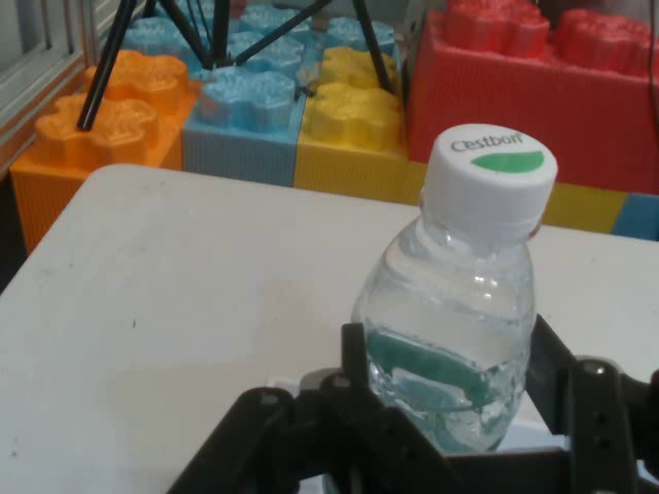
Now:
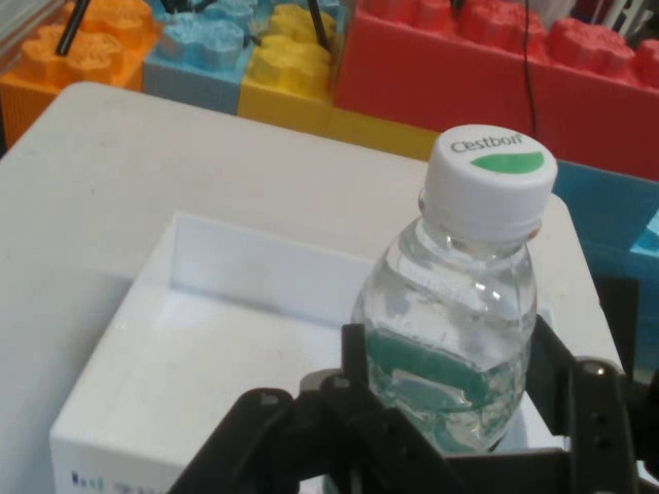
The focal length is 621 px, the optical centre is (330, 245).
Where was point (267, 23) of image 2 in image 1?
[317, 70]
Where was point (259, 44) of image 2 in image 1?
[313, 95]
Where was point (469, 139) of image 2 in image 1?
moved
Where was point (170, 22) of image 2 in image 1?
[209, 79]
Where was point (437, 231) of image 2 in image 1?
moved
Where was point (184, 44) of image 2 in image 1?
[228, 104]
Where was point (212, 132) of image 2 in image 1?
[282, 213]
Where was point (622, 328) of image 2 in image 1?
out of view
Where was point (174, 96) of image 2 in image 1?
[219, 165]
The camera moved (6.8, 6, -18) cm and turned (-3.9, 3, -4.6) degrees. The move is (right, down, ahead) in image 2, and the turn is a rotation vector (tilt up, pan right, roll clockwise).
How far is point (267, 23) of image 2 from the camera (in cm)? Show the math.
Match in image 1: (317, 70)
Lens distortion: small
Corrected for the turn = (317, 70) rotated by (3.9, -3, 4.6) degrees = (300, 21)
Parallax in x = 300 - 267 = 33 px
Pixels from centre = 300 - 330 = -30 px
Depth = (focal length × move right - pixels from centre × move ahead) / parallax = (621 × 6.8 - (-30) × (-18)) / 33 = (4222.8 - 540) / 33 = 3682.8 / 33 = 111.6 cm
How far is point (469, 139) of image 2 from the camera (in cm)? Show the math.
Match in image 1: it moved, so can't triangulate
Estimated depth ≈ 16.0 cm
